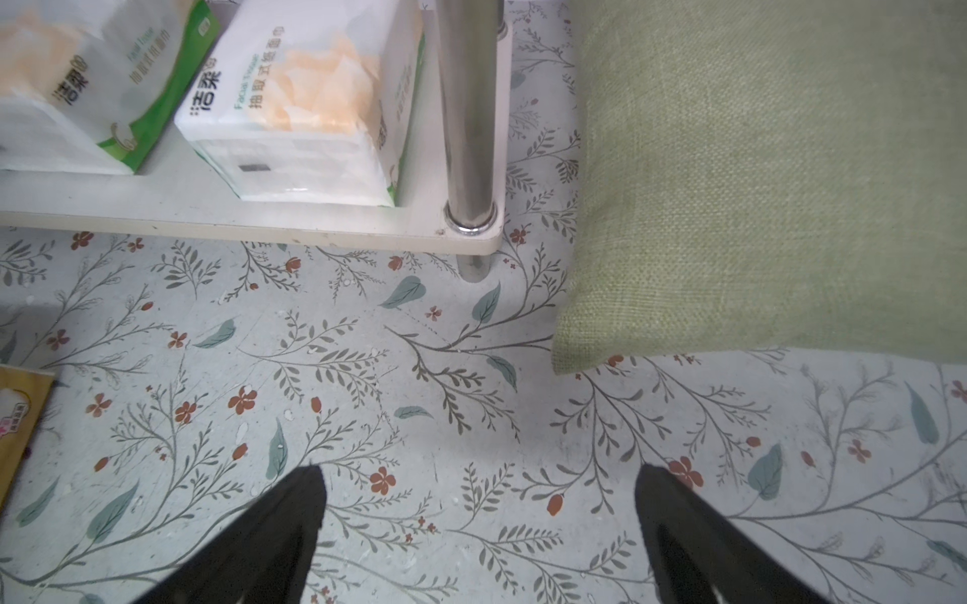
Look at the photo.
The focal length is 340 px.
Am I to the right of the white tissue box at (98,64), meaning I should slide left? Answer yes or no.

Yes

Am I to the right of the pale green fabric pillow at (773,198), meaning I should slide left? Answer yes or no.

No

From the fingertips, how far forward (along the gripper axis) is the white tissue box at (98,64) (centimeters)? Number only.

15.0

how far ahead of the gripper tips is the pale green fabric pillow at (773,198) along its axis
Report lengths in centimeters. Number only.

8.2

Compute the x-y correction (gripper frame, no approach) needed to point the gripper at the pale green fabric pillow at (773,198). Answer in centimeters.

12.2 right / 5.9 up

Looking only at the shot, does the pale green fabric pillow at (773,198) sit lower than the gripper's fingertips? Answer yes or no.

No

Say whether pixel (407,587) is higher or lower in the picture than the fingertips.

Lower

